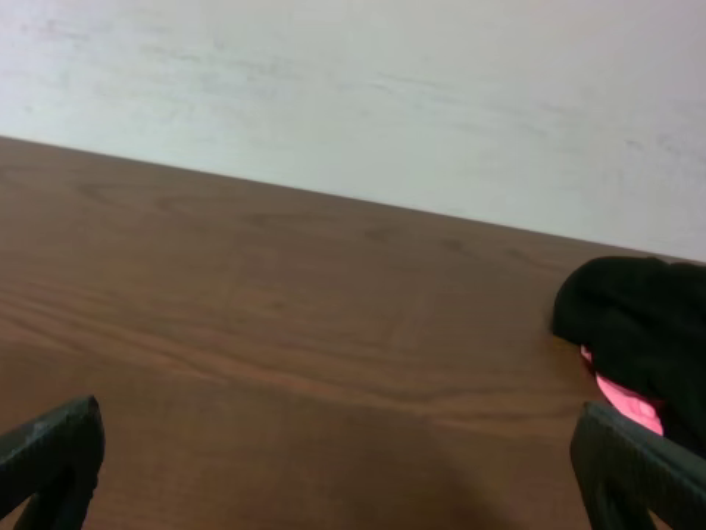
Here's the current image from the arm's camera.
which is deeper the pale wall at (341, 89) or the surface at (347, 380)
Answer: The pale wall at (341, 89)
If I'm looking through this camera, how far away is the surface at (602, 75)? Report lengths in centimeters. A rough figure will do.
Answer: Approximately 52 cm
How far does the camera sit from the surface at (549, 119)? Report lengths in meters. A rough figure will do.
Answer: Approximately 0.55 m
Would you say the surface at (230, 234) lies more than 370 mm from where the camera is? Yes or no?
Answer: Yes
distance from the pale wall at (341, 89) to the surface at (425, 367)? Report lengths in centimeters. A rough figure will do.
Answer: Approximately 35 cm
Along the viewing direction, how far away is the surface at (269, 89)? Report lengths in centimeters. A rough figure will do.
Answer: Approximately 56 cm
